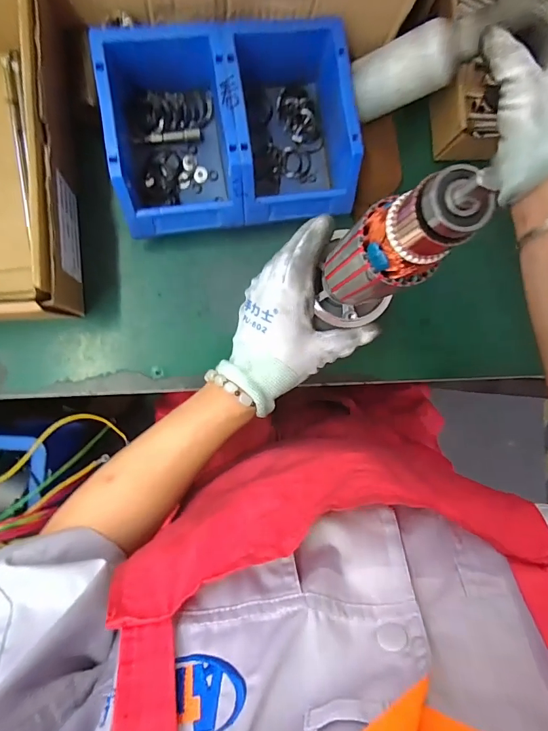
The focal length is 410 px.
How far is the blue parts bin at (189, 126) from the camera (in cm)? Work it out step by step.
Edges: (152, 26), (181, 233)
Actual size ≈ 19.0 cm
Apparent size = √((181 − 152)² + (233 − 26)²) = 209 px
Depth = focal length × actual size / apparent size = 410 × 19.0 / 209 = 37.3 cm
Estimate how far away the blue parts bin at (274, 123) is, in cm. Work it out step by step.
Edges: (285, 20), (308, 218)
Actual size ≈ 18.8 cm
Apparent size = √((308 − 285)² + (218 − 20)²) = 199 px
Depth = focal length × actual size / apparent size = 410 × 18.8 / 199 = 38.7 cm
